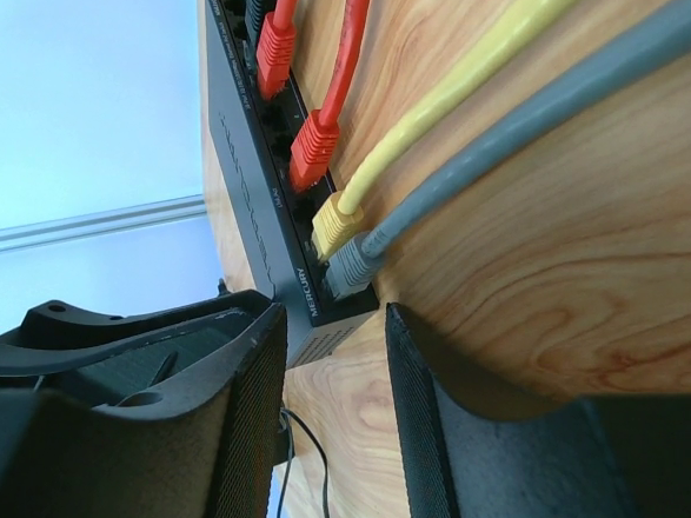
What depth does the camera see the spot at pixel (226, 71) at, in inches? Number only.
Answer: 7.8
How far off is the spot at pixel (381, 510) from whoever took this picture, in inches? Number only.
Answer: 8.5
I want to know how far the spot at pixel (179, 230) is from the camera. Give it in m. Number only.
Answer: 0.806
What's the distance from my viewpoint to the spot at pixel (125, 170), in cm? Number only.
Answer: 63.3
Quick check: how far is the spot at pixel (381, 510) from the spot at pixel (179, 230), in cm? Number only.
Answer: 68.9
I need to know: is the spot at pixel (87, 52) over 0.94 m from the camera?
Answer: Nope
